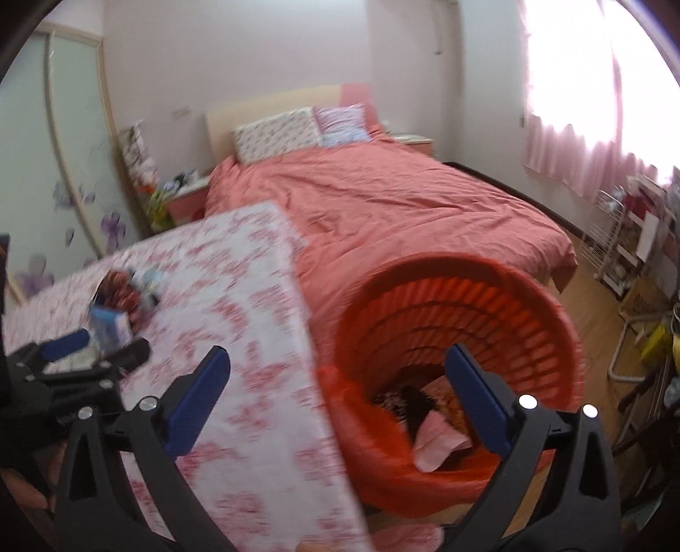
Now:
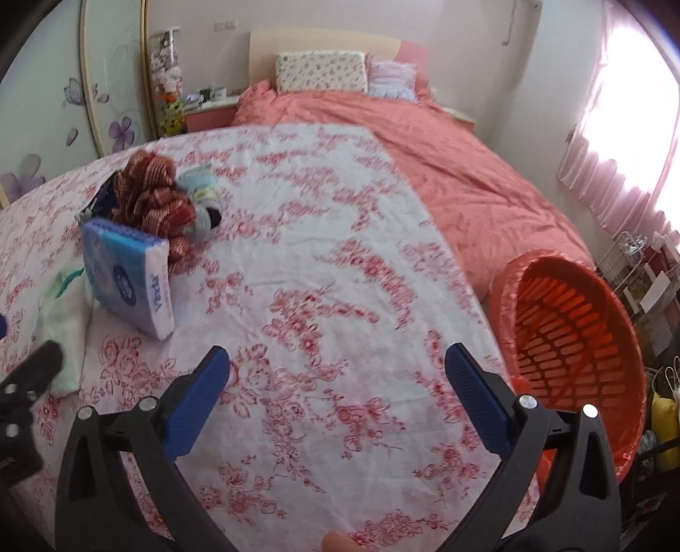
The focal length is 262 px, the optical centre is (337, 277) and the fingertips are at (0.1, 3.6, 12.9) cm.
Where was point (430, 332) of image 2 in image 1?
[250, 342]
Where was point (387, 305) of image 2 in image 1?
[230, 330]
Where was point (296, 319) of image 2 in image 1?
[185, 345]
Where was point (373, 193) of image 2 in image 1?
[248, 260]
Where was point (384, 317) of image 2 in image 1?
[228, 337]
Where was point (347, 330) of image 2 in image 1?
[206, 346]
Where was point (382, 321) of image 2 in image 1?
[226, 339]
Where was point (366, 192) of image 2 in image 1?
[244, 261]
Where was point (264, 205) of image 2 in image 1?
[184, 285]
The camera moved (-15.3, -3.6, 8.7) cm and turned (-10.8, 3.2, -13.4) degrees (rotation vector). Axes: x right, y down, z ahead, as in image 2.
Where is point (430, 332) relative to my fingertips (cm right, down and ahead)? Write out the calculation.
Same point in image 1: (250, 342)
Lens distortion: small
With the camera's turn undone = (250, 342) rotated by (10.8, -3.2, 13.4) degrees = (228, 269)
Disparity in x = 228 - 430 = -202 px
Pixels from centre = 228 - 337 = -109 px
Depth = (focal length * move right - pixels from centre * move ahead) / disparity = (262 * (-15.3) - (-109) * 8.7) / (-202) = (-4008.6 - (-948.3)) / (-202) = -3060.3 / (-202) = 15.2 cm
Right of the camera ≈ 5.7 cm
Down from the camera ≈ 3.3 cm
Offset = (right, down, depth) - fingertips = (5.7, 3.3, 15.2) - (0.1, 3.6, 12.9) = (5.6, -0.3, 2.3) cm
Is that point where the fingertips would close? no
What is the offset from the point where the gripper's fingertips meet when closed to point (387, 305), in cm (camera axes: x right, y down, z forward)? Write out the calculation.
Same point in image 1: (230, 330)
Lens distortion: too large to triangulate
Depth by eye ≈ 15.1 cm
Right of the camera = (x - centre x) * depth / focal length = (387 - 337) * 15.1 / 262 = 2.9 cm
Down from the camera = (y - centre y) * depth / focal length = (305 - 277) * 15.1 / 262 = 1.6 cm
Offset = (right, down, depth) - fingertips = (2.9, 1.6, 15.1) - (0.1, 3.6, 12.9) = (2.8, -2.0, 2.2) cm
Is that point where the fingertips would close? no
